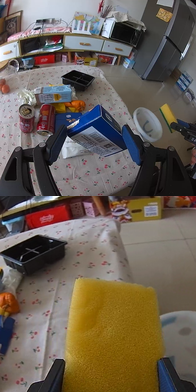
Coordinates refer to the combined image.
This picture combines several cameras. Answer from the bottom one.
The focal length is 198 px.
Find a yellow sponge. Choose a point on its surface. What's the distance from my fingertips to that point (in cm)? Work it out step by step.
Where the fingertips would meet: pixel (111, 359), depth ≈ 12.9 cm
Yellow sponge: pixel (112, 350), depth ≈ 11.3 cm
Forward = object depth - fingertip depth = 11.3 - 12.9 = -1.6 cm
Right of the fingertips ≈ 0.1 cm
Down from the fingertips ≈ -1.0 cm
Straight-line distance = sqrt(forward^2 + right^2 + down^2) = sqrt((-1.6)^2 + 0.1^2 + (-1.0)^2) = 1.9 cm
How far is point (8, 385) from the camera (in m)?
0.252
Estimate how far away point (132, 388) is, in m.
0.102
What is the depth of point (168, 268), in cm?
72.1
